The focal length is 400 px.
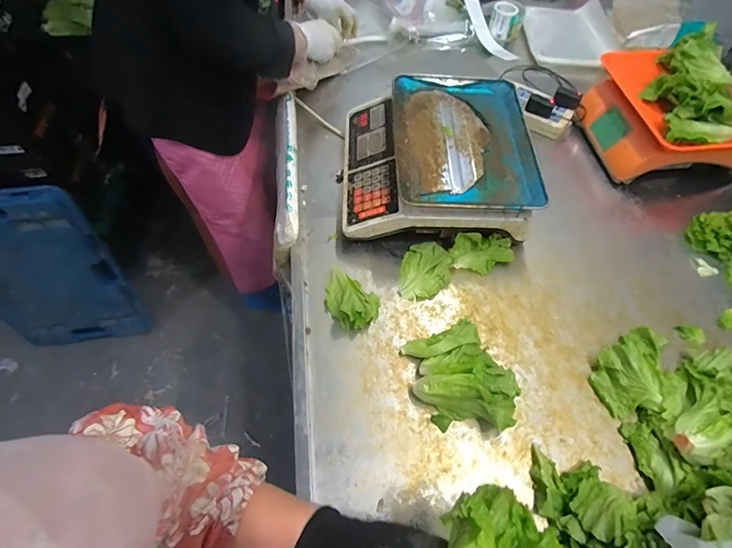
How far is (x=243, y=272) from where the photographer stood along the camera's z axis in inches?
43.79

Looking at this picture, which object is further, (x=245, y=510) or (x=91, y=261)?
(x=91, y=261)

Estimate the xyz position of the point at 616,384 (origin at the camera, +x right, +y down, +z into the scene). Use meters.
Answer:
(0.358, 0.158, 0.559)

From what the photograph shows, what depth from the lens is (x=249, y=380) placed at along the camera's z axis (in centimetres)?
134.1

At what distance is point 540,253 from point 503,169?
0.161 m

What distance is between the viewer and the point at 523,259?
0.685 m

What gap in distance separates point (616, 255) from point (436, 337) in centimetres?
38.9

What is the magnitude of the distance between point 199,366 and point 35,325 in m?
0.478

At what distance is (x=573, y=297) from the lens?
651 mm

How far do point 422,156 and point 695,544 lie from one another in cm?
58.2

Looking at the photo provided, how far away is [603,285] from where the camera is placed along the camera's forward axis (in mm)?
666

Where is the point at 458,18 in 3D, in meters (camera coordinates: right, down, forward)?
(0.237, -0.653, 1.029)

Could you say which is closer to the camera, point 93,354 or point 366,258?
point 366,258

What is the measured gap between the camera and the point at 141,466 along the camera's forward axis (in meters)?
0.299

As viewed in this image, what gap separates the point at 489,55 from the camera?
1.013m

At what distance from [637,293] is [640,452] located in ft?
0.872

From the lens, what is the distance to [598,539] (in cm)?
43.2

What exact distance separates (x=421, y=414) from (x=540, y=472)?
162 mm

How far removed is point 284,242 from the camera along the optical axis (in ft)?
2.139

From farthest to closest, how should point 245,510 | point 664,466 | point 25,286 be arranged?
point 25,286 > point 664,466 > point 245,510

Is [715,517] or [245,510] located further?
[715,517]

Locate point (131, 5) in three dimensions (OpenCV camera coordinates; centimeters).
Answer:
(-38.5, -44.2, 68.1)

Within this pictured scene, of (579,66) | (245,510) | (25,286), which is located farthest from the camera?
(25,286)
